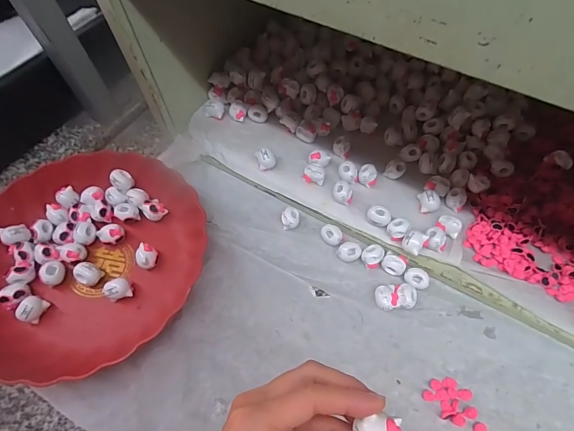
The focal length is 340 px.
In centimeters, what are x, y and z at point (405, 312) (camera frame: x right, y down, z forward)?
(12.2, 10.0, 34.2)

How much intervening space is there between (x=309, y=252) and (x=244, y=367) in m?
0.14

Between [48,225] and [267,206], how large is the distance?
0.25 meters

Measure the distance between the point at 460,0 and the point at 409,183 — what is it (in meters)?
0.26

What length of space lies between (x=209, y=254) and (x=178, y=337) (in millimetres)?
93

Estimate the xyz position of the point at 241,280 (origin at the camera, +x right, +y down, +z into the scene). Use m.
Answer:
(-0.049, 0.072, 0.373)

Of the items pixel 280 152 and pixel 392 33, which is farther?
pixel 280 152

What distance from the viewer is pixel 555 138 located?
1.362ft

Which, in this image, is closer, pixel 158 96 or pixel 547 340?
pixel 547 340

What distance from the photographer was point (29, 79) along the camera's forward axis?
425mm

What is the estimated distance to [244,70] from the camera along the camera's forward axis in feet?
1.56

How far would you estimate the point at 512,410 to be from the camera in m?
0.29

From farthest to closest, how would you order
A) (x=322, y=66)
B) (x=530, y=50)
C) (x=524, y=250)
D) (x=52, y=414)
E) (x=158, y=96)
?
1. (x=322, y=66)
2. (x=158, y=96)
3. (x=524, y=250)
4. (x=52, y=414)
5. (x=530, y=50)

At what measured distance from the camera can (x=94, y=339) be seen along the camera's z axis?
339 mm

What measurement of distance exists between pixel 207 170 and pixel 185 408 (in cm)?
27.2

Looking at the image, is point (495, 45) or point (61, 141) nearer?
point (495, 45)

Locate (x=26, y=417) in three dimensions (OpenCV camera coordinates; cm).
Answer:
(-24.0, 18.7, 31.3)

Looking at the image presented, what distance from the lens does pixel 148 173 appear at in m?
0.42

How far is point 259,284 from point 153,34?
28.3 cm

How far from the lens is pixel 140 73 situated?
382 mm

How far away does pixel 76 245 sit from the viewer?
386 mm

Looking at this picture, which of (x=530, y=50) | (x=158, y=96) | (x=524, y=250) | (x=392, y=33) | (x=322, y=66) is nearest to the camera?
(x=530, y=50)

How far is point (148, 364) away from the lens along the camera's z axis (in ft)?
1.06
